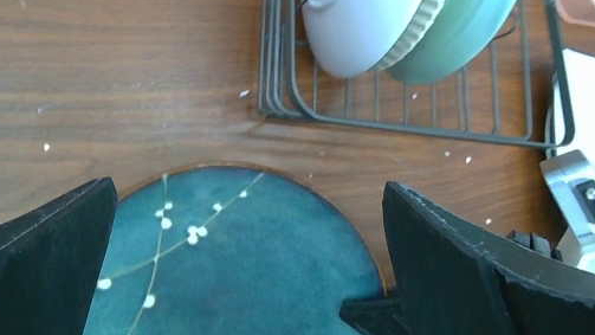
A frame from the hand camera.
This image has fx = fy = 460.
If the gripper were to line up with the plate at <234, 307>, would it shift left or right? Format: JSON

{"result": "left"}

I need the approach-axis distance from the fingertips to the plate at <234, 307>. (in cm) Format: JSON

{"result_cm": 3.1}

